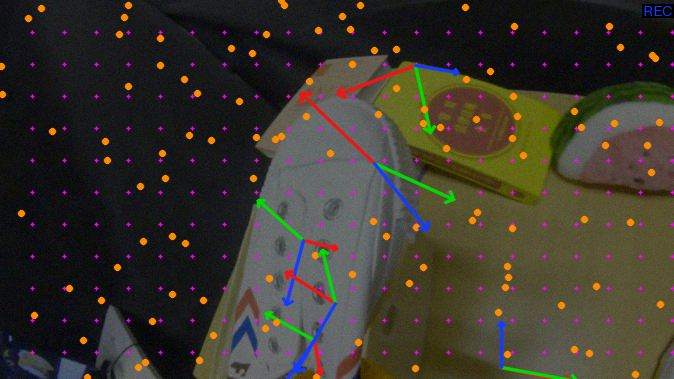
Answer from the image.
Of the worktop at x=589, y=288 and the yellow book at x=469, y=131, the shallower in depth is the worktop.
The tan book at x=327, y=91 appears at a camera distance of 54.4 cm.
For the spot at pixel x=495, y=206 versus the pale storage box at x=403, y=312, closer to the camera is the pale storage box at x=403, y=312.
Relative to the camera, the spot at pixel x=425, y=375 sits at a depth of 29.5 cm.
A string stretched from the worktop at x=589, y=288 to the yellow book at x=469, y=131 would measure 28.1 cm.
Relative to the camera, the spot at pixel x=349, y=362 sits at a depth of 10.0 cm.
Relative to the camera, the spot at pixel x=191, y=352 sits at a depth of 89.9 cm.
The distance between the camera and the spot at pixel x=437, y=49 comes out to 54.3 cm.
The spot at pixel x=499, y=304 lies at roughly 30.6 cm from the camera.
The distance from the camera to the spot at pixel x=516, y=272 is 31.9 cm.
